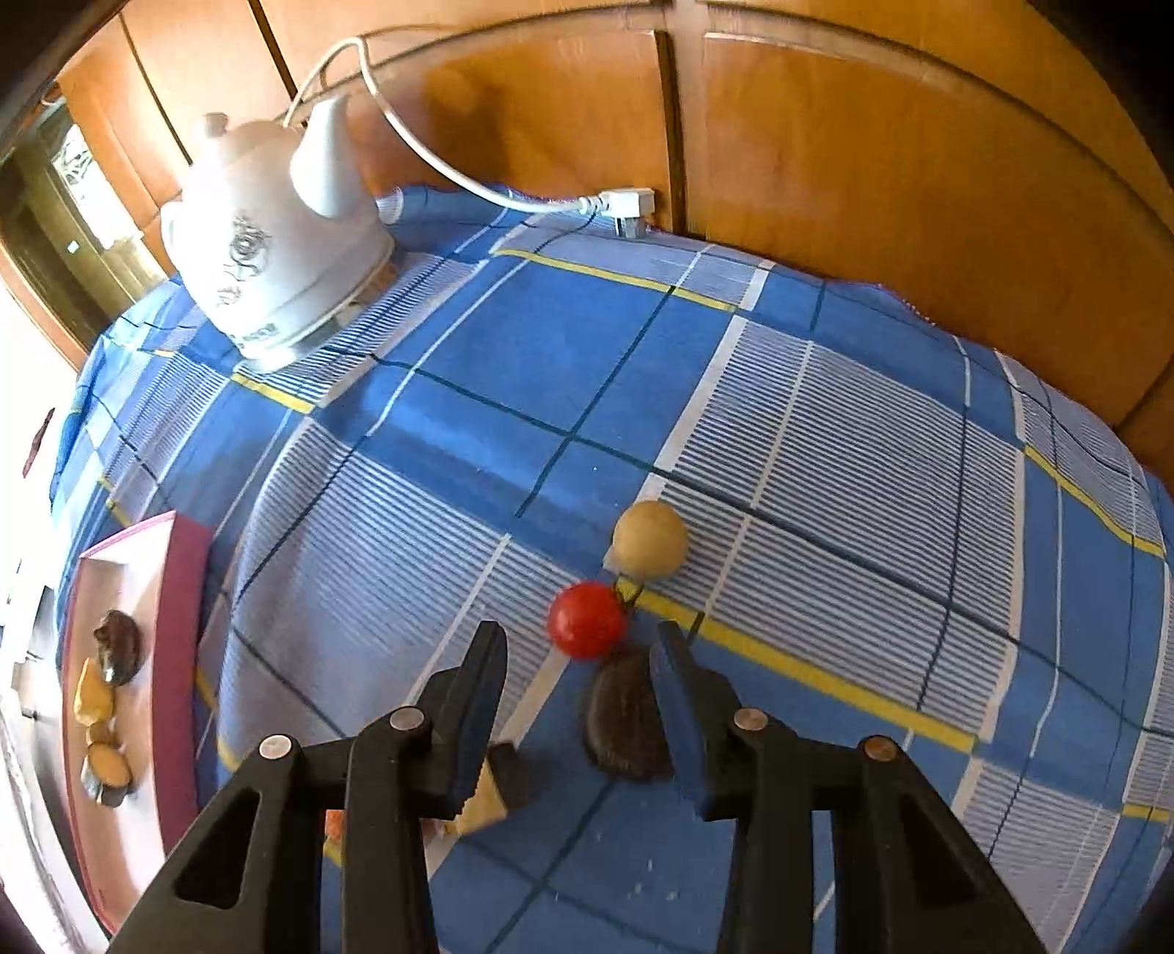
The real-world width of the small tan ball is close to 2.4 centimeters.
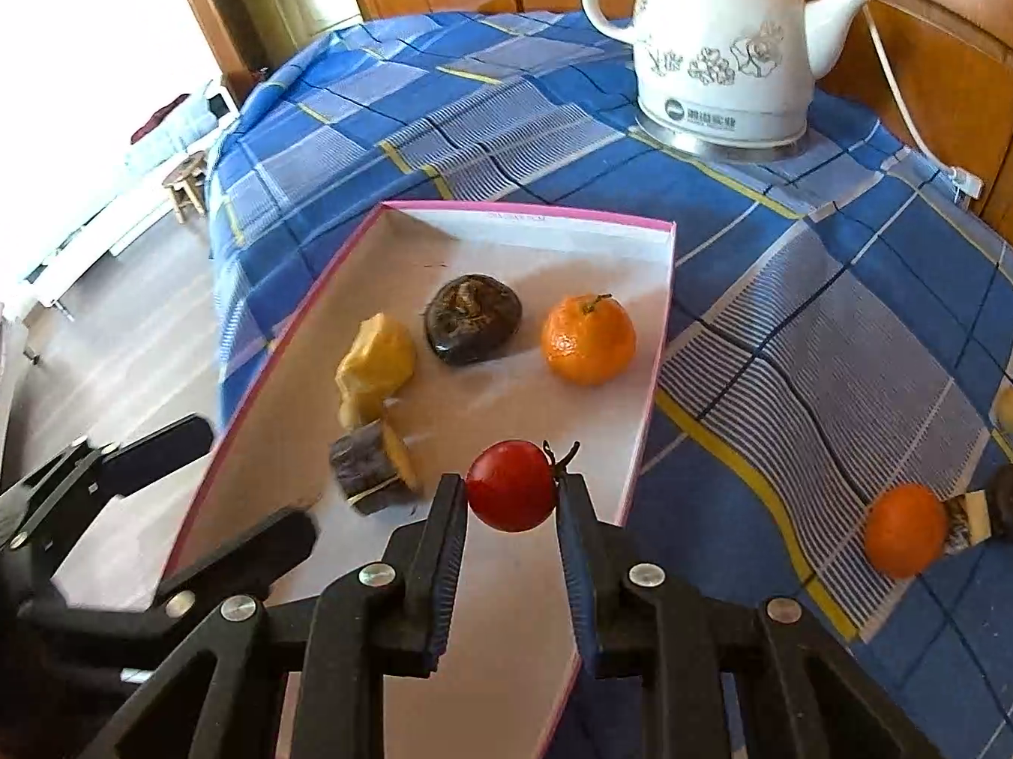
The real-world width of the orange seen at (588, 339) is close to 4.0 centimeters.
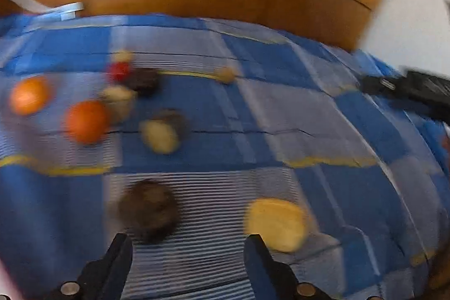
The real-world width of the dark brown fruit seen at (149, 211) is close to 4.0 centimeters.
